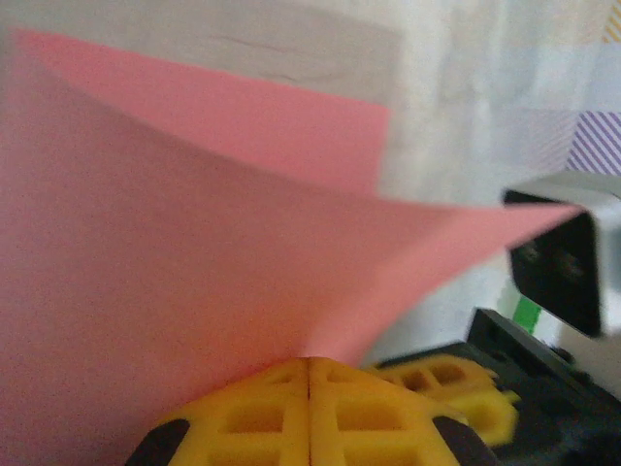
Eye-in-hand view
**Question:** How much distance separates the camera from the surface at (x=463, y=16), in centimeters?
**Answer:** Roughly 13.2 centimeters.

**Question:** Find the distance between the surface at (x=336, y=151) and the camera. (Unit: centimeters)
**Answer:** Maybe 9.4 centimeters.

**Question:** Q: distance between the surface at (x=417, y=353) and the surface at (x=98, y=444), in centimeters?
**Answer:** My estimate is 11.2 centimeters.

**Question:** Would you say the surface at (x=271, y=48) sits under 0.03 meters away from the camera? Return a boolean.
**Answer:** false

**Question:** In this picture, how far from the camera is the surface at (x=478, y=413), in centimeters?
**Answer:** Depth: 11.1 centimeters.

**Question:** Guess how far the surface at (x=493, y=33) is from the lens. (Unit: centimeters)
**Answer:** It's roughly 16.1 centimeters from the lens.

